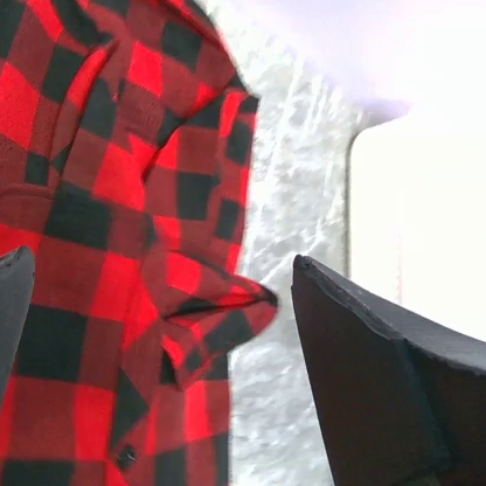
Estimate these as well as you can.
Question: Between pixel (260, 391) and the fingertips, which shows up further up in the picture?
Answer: the fingertips

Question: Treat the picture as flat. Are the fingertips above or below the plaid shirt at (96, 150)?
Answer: below

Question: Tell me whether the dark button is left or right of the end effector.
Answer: left

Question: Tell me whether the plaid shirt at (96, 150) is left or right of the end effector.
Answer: left

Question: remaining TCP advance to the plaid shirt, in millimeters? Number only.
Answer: 136

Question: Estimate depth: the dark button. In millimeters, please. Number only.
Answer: 267

